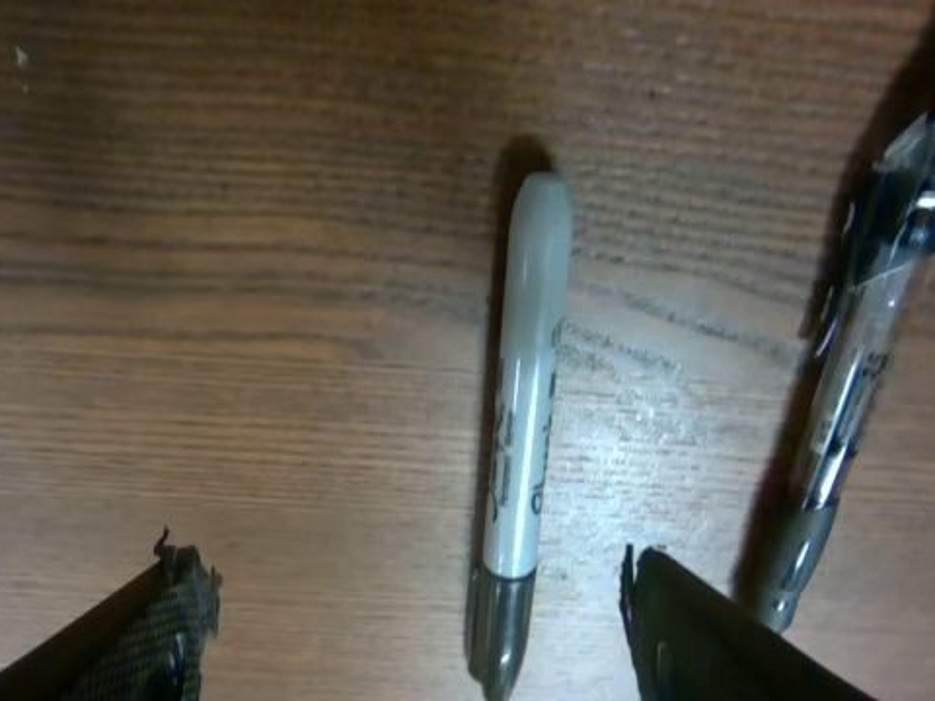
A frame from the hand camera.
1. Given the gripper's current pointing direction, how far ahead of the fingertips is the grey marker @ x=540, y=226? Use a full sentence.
The approach-axis offset between the TCP and the grey marker @ x=540, y=226 is 3.8 cm.
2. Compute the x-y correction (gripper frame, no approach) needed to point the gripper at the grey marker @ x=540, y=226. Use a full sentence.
To line the gripper up with the grey marker @ x=540, y=226 in its own frame, it should move 2.1 cm to the right and 4.5 cm up.
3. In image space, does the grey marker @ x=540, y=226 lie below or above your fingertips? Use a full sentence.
In the shot, the grey marker @ x=540, y=226 is above the fingertips.
